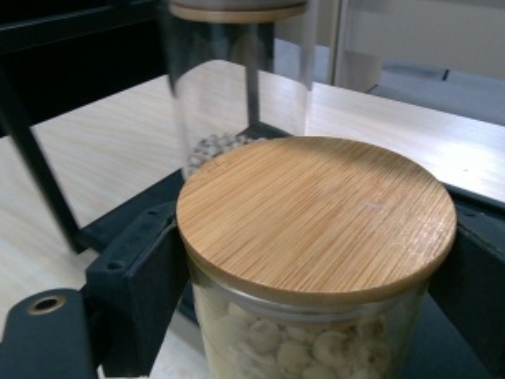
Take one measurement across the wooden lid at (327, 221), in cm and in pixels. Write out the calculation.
Physical span ~ 5.7 cm
Edge pixels: (178, 221), (454, 221)
Apparent span = 454 - 178 = 276 px
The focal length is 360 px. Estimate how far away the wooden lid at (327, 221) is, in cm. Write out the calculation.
Distance = focal length * physical span / apparent span = 360 * 5.7 / 276 = 7.4 cm
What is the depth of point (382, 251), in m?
0.07
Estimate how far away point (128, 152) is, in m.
0.34
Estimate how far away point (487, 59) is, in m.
1.34
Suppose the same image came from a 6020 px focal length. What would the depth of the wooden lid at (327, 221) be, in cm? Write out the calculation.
Distance = focal length * physical span / apparent span = 6020 * 5.7 / 276 = 124.3 cm
